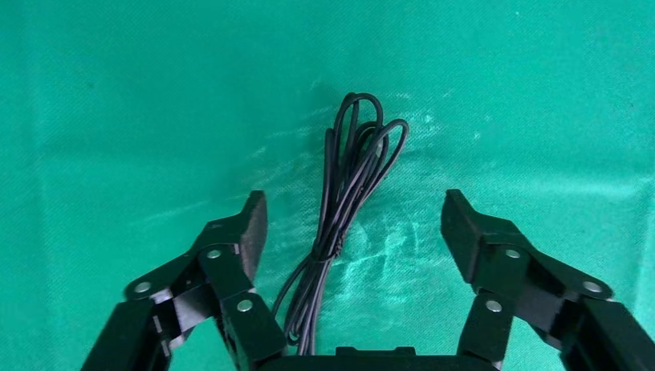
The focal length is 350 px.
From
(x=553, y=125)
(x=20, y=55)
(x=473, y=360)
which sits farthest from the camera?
(x=553, y=125)

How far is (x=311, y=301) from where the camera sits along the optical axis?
7.00 inches

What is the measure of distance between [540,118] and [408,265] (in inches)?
4.34

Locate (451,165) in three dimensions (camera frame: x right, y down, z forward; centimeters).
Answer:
(6.8, -1.1, 19.0)

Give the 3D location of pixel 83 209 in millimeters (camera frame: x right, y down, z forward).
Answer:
(-119, 12, 172)

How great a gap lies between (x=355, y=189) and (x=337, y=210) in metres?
0.014

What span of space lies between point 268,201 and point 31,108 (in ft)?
0.381

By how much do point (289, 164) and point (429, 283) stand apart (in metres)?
0.104

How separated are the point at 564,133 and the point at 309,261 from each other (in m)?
0.160

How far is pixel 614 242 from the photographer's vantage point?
20.9 cm

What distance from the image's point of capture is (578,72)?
0.191 metres

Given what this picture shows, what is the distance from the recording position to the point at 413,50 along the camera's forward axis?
180 mm

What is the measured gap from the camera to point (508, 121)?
0.625 ft

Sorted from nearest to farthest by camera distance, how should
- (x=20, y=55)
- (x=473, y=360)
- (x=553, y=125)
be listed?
(x=473, y=360) < (x=20, y=55) < (x=553, y=125)

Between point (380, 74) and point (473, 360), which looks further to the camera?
point (380, 74)

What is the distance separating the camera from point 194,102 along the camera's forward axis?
17.1 cm

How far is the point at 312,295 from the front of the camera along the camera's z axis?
7.01 inches

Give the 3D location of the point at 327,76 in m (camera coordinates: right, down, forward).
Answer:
(0.000, -0.054, 0.176)

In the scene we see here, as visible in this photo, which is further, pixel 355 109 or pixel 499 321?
pixel 355 109

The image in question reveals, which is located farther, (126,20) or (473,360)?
(126,20)

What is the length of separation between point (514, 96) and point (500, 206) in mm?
61

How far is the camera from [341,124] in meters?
0.175

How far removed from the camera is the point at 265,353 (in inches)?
2.95
